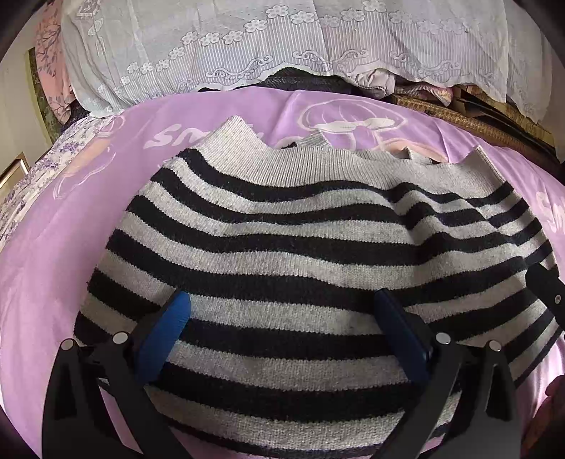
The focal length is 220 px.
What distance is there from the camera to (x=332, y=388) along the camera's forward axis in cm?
7.5

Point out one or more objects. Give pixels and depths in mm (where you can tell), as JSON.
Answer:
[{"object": "purple sheet", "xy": [50, 265]}, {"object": "striped sweater", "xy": [301, 254], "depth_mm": 117}]

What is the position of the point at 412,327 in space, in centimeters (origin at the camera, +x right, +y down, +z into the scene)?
(5.2, 3.9, 7.0)

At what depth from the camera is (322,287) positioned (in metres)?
0.104

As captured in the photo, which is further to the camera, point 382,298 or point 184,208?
point 184,208

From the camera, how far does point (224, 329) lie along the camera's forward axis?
9.5 centimetres

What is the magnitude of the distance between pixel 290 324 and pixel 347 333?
1.06 inches

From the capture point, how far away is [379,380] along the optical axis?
75 mm

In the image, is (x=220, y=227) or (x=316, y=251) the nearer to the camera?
(x=316, y=251)

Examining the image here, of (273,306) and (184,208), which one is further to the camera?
(184,208)

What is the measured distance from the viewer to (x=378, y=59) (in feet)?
1.118

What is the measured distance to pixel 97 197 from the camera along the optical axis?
0.186 metres

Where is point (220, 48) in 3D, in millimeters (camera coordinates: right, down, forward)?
(-151, -445, 389)

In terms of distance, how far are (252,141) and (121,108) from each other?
2.375 ft

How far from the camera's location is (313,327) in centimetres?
9.2

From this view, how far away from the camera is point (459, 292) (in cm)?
8.5

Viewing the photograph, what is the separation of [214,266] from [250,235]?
29 millimetres

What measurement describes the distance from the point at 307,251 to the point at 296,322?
41 mm
